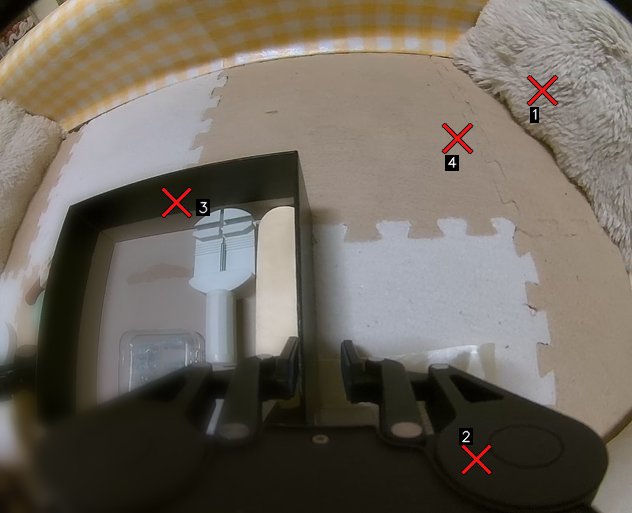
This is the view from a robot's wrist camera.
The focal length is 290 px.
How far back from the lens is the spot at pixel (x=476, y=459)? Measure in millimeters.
The spot at pixel (x=476, y=459) sits about 43 millimeters away.
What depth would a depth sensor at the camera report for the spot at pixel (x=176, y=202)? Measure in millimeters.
It's 197 millimeters away.
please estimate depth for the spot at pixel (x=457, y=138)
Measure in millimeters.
It's roughly 244 millimeters from the lens.
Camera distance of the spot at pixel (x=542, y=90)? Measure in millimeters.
I'd estimate 186 millimeters.
